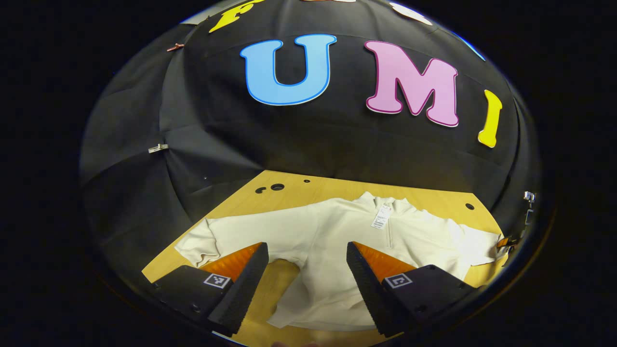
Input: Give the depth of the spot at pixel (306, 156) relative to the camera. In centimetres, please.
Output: 59.5 cm
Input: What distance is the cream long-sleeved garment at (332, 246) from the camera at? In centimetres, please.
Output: 30.8 cm
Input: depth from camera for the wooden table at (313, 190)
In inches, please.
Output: 22.3 in
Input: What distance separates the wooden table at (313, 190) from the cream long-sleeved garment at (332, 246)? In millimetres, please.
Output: 286 mm
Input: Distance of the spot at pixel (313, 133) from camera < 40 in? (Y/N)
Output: Y
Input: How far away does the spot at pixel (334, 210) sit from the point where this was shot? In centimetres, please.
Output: 44.8 cm
